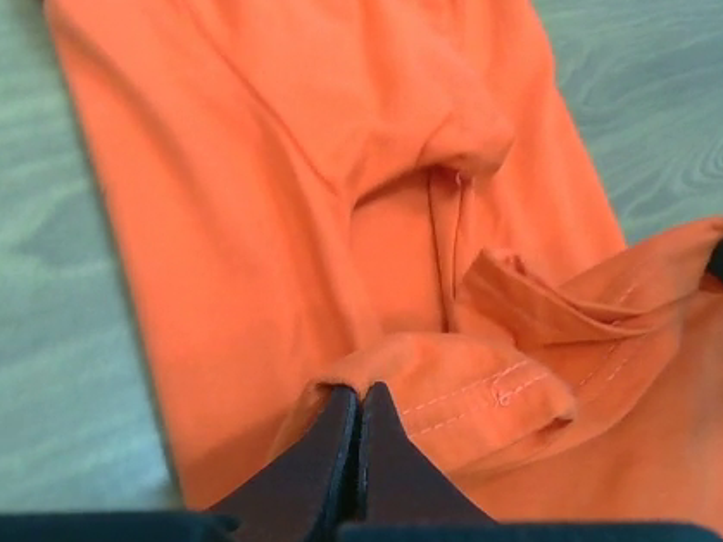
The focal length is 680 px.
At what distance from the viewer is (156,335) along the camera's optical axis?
201 mm

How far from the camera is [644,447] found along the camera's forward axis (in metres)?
0.226

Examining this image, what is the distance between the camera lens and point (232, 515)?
75 millimetres

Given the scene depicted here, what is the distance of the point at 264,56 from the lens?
243 millimetres

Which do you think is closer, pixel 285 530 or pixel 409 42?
pixel 285 530

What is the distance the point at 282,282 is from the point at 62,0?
0.373 feet

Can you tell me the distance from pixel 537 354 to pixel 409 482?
15.0 cm

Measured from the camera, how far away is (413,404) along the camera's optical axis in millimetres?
159

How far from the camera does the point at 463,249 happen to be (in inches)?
10.39

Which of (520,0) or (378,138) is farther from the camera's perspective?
(520,0)

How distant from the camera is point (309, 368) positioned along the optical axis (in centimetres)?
21.5

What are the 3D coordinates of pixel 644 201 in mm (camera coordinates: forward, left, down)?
(348, -148, -36)

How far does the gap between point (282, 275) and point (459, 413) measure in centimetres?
8.4

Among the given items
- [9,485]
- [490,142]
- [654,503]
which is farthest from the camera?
[490,142]

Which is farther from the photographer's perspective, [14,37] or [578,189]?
[578,189]

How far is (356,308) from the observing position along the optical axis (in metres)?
0.218

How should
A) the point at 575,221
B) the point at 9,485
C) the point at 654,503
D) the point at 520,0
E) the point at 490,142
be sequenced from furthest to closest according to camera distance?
the point at 520,0 > the point at 575,221 > the point at 490,142 > the point at 654,503 > the point at 9,485

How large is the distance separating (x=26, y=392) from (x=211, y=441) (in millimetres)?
51

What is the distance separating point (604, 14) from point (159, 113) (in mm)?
295

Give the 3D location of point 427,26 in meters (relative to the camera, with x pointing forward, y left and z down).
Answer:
(0.287, -0.028, -0.101)

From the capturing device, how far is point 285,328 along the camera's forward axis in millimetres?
215

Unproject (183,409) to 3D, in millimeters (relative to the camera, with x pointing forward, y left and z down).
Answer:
(197, 52, 41)

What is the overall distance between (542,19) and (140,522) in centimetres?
38.4
